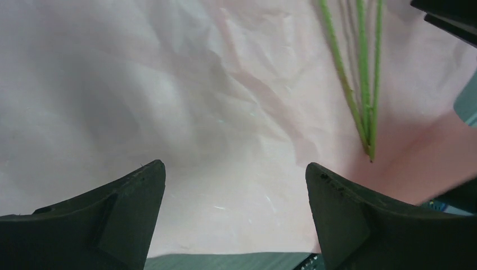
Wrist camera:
Q: With pixel columns counted from the left edge, is the long stem located at x=333, y=41's column minus the centre column positive or negative? Return JSON.
A: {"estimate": "positive"}
Q: Would you disagree or agree that, from the camera's view, the long stem located at x=333, y=41 is not on the gripper's left? Return JSON.
A: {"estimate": "agree"}
